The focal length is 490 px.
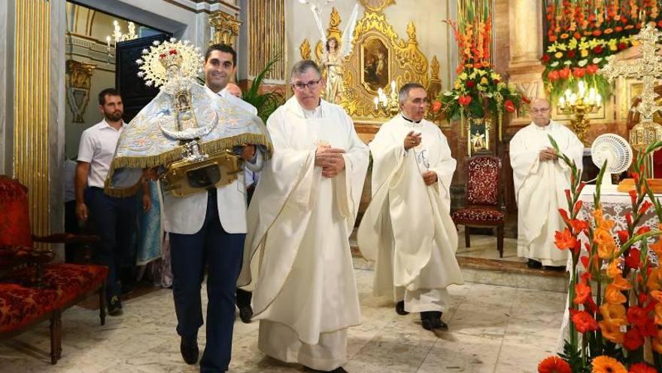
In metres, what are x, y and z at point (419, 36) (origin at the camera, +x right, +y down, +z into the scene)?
(1.66, -2.81, 9.27)

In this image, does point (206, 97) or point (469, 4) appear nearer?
point (206, 97)

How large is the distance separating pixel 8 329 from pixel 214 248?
3.90 ft

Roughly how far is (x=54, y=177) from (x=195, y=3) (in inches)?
123

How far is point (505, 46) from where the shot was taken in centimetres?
812

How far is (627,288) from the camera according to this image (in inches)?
54.2

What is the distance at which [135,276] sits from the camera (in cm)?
525

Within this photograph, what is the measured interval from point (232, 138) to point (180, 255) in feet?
2.33

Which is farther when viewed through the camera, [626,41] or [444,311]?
[626,41]

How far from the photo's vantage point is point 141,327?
376 centimetres

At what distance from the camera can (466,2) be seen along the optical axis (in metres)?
8.51

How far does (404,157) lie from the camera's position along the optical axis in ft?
12.6

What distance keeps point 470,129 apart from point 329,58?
2.52 metres

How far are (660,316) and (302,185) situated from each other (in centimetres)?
177

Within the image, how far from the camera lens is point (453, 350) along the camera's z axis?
3.25m

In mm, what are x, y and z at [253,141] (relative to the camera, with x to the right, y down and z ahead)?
(-390, -226, 2475)

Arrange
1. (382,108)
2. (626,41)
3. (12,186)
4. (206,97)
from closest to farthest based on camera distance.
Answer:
(206,97) → (12,186) → (626,41) → (382,108)

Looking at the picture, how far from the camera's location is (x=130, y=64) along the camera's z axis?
6.39 m

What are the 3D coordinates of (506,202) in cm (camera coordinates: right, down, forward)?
(269, 24, 756)

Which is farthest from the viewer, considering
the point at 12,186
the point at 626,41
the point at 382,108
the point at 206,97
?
the point at 382,108

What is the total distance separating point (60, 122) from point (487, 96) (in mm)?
5568

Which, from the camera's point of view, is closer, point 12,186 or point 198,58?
point 198,58

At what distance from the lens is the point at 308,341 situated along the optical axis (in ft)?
8.68
